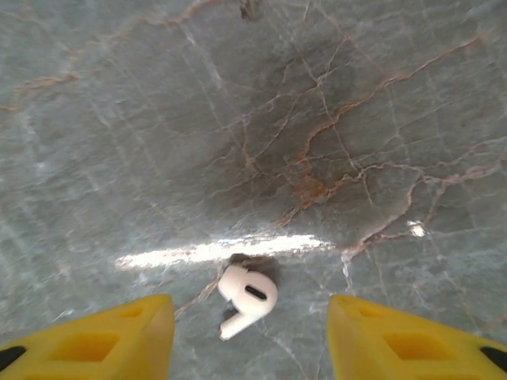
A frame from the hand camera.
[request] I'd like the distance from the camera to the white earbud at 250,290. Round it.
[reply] 12 centimetres
